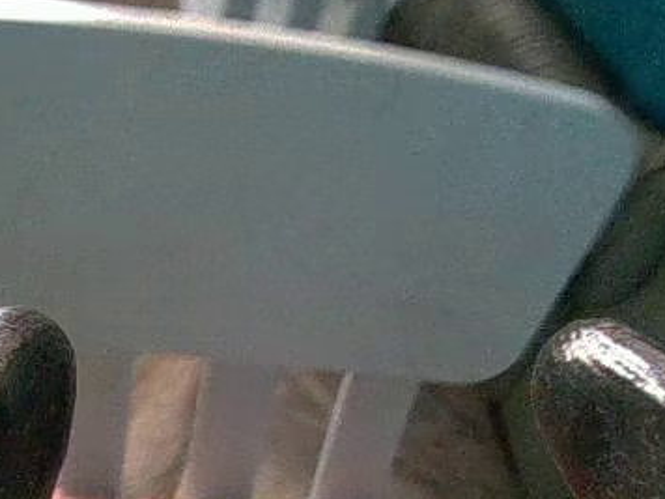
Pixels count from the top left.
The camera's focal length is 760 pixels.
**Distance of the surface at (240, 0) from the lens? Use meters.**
1.045

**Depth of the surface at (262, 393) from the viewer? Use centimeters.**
48.9

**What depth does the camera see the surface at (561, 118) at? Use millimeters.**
415

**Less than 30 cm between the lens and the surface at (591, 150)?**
no

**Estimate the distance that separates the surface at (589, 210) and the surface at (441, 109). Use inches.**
4.4

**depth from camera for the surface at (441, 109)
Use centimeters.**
40.0

